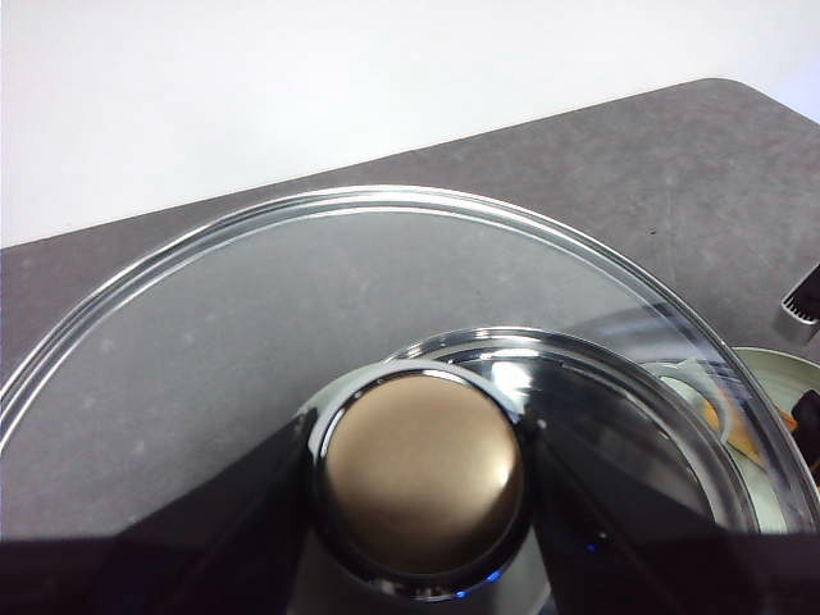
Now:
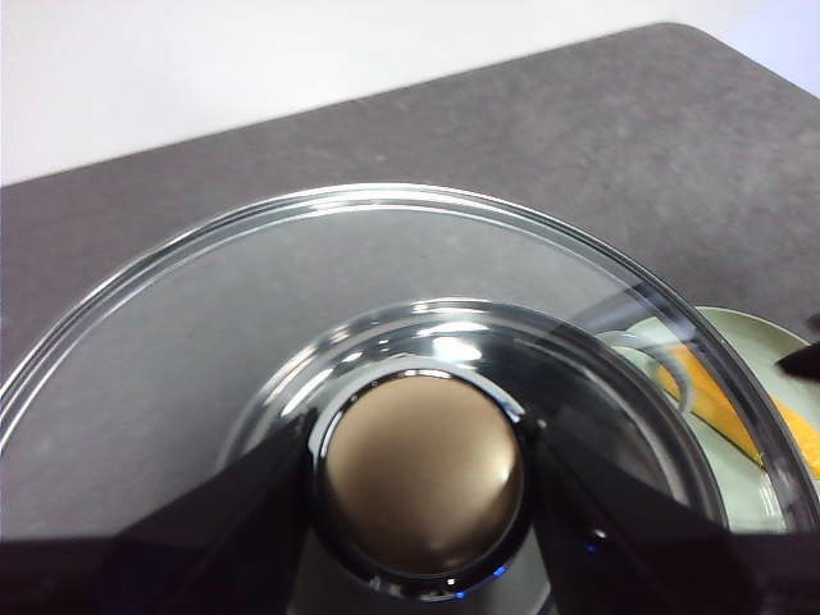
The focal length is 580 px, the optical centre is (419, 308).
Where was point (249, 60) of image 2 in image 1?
[323, 116]
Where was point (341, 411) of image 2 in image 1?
moved
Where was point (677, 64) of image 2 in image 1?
[724, 118]
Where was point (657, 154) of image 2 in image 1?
[704, 202]
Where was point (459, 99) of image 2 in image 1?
[512, 150]
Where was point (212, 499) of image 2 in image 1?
on the gripper
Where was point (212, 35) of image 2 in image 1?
[293, 94]
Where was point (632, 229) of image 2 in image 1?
[679, 273]
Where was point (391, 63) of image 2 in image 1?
[450, 118]
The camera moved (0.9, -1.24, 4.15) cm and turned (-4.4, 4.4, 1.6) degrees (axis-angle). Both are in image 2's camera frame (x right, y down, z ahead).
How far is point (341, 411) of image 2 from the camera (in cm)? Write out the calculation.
Match in image 1: it moved, so can't triangulate
Depth ≈ 11.0 cm
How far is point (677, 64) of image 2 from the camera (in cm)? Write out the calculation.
Match in image 1: (724, 118)
Lens distortion: small
With the camera's turn undone = (724, 118) rotated by (4.4, -4.4, -1.6) degrees = (671, 67)
Shift in x = 671 - 677 = -6 px, too small to triangulate
Depth ≈ 83.7 cm
